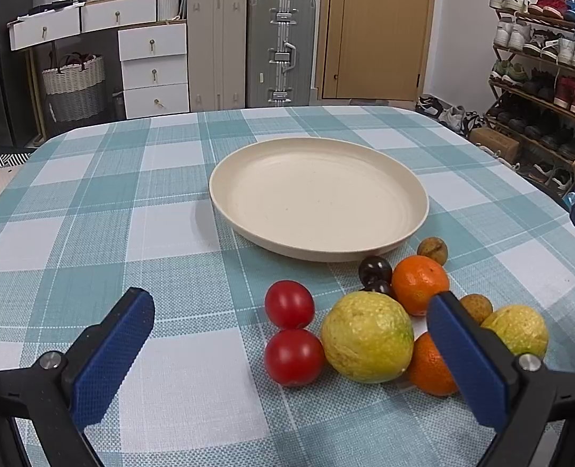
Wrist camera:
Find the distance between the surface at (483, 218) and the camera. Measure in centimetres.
32.4cm
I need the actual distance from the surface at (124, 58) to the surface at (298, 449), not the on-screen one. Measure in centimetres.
186.1cm
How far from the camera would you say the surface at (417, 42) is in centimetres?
214.0cm
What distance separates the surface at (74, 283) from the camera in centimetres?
22.5cm
